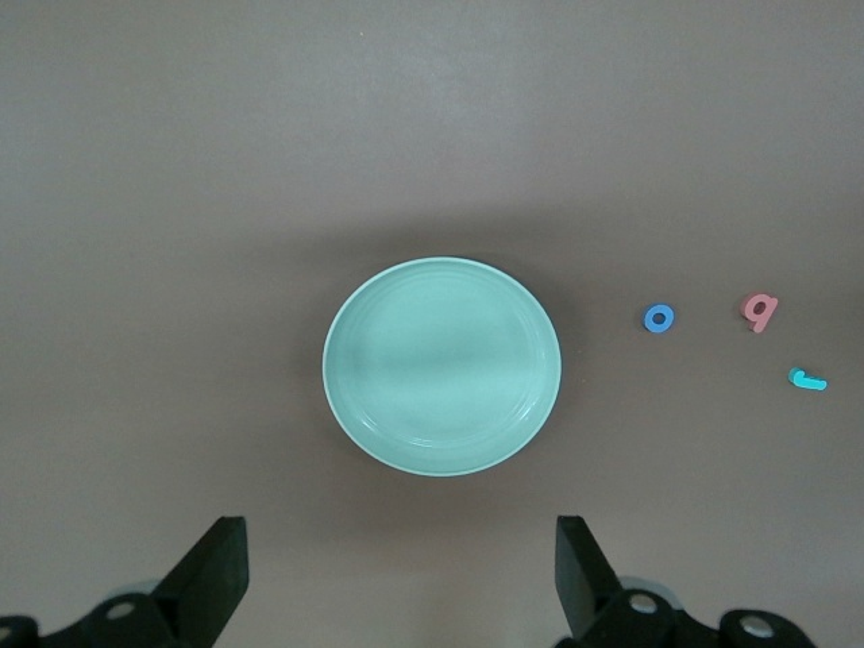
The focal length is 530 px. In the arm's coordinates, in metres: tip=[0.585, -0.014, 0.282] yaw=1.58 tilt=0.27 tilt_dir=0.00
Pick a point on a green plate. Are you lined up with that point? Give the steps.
Green plate: at (442, 354)
Where the gripper would land: (423, 283)
Gap right in the image ≈ 0.014 m
Gap up in the image ≈ -0.063 m
Image right, in the arm's axes = (cos(yaw), sin(yaw)) = (cos(1.58), sin(1.58)) = (-0.009, 1.000)
Image up, in the arm's axes = (-sin(yaw), cos(yaw)) = (-1.000, -0.009)
Move = gap right · image right + gap up · image up = 0.014 · (-0.009, 1.000) + (-0.063) · (-1.000, -0.009) = (0.063, 0.015) m
New position = tip + move = (0.585, -0.014) + (0.063, 0.015) = (0.648, 0.001) m
Length of the move = √(0.063² + 0.015²) = 0.065 m
Lined up (within 0.02 m)? 0.065 ≥ 0.02, so no
